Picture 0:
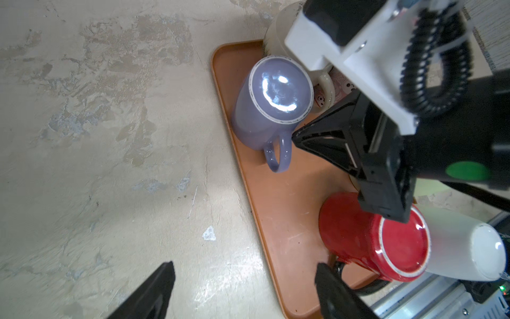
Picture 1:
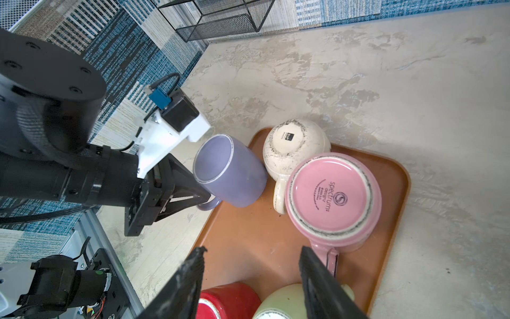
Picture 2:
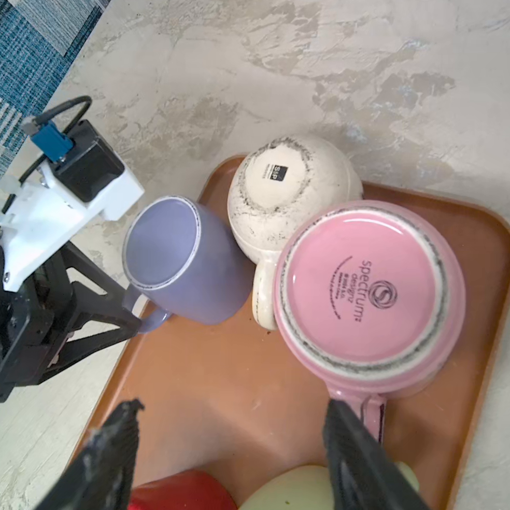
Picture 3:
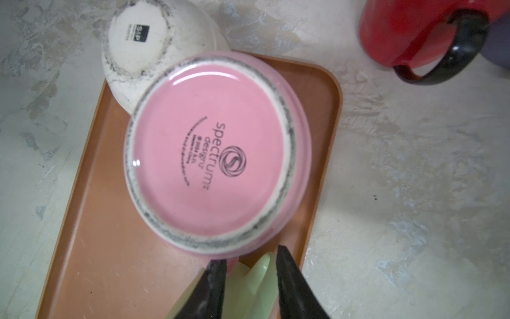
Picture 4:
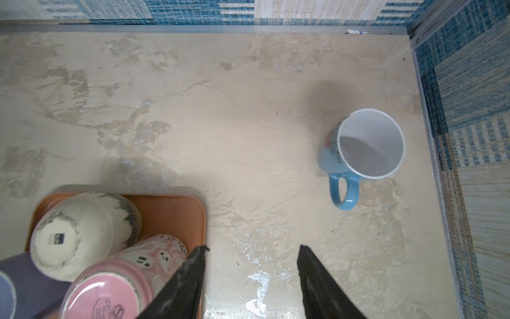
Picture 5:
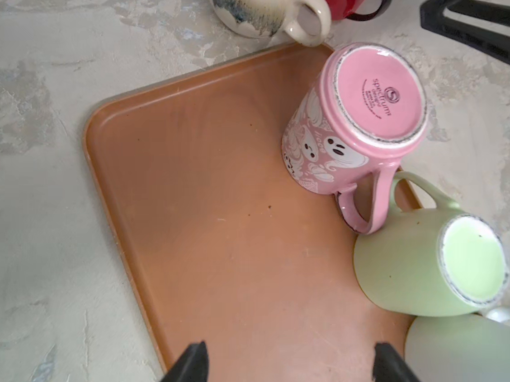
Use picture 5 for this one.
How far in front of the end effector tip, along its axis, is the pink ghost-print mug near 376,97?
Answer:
5.8 inches.
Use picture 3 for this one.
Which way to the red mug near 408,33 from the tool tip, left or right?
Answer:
Right.
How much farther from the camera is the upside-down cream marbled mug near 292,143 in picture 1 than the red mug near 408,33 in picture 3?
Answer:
4.3 inches.
